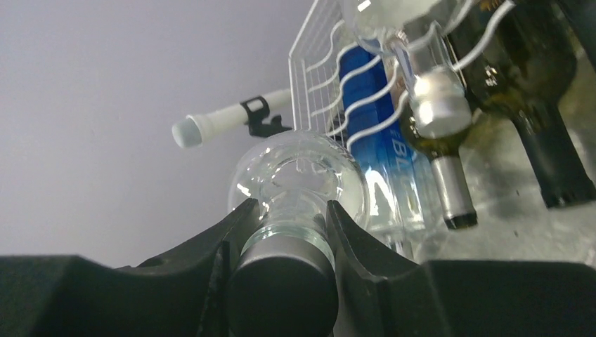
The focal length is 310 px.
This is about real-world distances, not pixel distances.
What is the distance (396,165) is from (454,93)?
0.19 metres

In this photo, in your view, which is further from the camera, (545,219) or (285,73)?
(285,73)

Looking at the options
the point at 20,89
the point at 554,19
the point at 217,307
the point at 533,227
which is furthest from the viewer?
the point at 20,89

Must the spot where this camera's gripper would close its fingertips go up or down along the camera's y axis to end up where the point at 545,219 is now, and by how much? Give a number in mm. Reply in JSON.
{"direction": "down", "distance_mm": 27}

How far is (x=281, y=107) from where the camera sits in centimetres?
55.6

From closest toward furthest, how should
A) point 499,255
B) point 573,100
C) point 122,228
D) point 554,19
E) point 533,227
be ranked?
point 554,19, point 573,100, point 533,227, point 499,255, point 122,228

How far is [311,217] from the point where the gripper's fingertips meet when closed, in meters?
0.03

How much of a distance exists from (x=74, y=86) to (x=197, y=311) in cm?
64.5

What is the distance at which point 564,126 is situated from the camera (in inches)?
8.61

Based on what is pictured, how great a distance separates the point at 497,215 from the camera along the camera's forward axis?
30.3cm

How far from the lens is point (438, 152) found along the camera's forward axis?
309 millimetres

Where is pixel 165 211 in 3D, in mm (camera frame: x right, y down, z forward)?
(-290, 94, 638)

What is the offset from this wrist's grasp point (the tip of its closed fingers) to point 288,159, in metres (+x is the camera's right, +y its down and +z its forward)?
(-0.003, -0.023, 0.022)

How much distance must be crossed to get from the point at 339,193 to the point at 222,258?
10.0 cm

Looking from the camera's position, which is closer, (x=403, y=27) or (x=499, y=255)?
(x=403, y=27)

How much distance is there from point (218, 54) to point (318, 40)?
0.853 ft

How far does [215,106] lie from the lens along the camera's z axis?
2.087ft

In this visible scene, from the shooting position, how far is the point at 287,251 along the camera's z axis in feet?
0.27

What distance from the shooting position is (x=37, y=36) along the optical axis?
1.691 ft

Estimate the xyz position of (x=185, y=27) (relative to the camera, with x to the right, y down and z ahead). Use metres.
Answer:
(-0.231, -0.273, 0.592)

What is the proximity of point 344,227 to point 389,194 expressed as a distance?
0.908 ft

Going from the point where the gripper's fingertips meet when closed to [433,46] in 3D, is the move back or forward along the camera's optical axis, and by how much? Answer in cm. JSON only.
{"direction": "forward", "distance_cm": 5.3}

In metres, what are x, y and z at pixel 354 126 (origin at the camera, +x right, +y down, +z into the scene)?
(0.070, -0.055, 0.418)

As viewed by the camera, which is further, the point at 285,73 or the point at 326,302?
the point at 285,73

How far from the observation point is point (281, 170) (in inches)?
6.63

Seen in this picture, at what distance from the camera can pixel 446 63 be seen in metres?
0.20

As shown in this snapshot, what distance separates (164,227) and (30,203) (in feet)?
0.77
